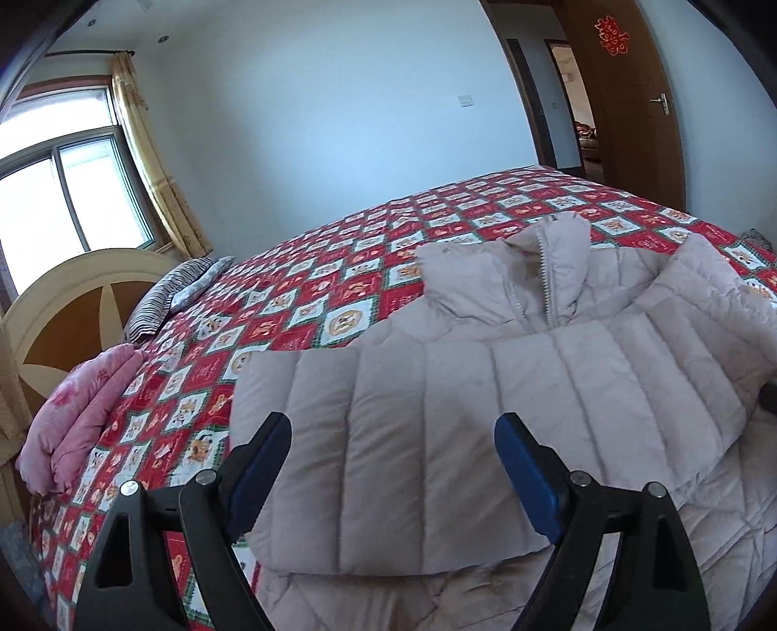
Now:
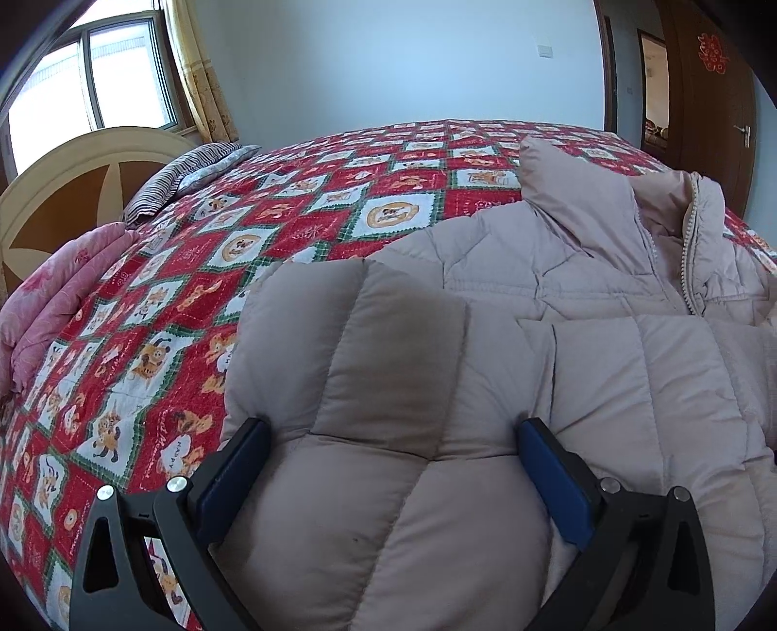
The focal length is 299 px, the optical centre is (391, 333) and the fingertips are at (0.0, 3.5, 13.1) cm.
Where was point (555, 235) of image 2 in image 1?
[443, 314]
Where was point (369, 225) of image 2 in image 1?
[330, 334]
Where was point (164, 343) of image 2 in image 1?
[207, 438]
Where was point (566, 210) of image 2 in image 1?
[445, 297]
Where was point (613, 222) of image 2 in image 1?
[477, 294]
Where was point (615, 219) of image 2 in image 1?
[478, 292]
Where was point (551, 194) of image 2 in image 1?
[435, 288]
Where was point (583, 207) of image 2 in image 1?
[456, 291]
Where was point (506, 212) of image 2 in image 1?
[413, 306]
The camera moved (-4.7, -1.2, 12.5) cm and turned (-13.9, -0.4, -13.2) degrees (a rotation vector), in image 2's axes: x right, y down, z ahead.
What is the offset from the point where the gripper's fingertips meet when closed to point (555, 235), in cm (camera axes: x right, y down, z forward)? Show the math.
In image 1: (443, 314)
Lens distortion: too large to triangulate
Depth by eye ≈ 17.6 cm
Right of the camera ≈ 11.3 cm
Down from the camera ≈ -6.8 cm
Offset = (right, down, depth) − fingertips = (11.3, -6.8, 17.6) − (0.0, 3.5, 13.1) = (11.3, -10.3, 4.5) cm
Would the fingertips close on that exact spot? no
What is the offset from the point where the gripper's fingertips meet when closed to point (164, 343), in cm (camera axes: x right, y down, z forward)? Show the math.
In image 1: (207, 438)
Lens distortion: noticeable, but triangulation still works here
Corrected for the turn = (207, 438) rotated by (13.9, 0.4, 13.2) degrees = (206, 320)
Parallax in x = 206 − 164 = 42 px
Pixels from centre = 206 − 391 = -185 px
Depth = (focal length × move right − pixels from centre × move ahead) ÷ parallax = (299 × (-4.7) − (-185) × 12.5) ÷ 42 = (-1405.3 − (-2312.5)) ÷ 42 = 907.2 ÷ 42 = 21.6 cm
Right of the camera ≈ -20.9 cm
Down from the camera ≈ 0.9 cm
Offset = (right, down, depth) − fingertips = (-20.9, 0.9, 21.6) − (0.0, 3.5, 13.1) = (-20.9, -2.6, 8.5) cm
Would the fingertips close on that exact spot? no
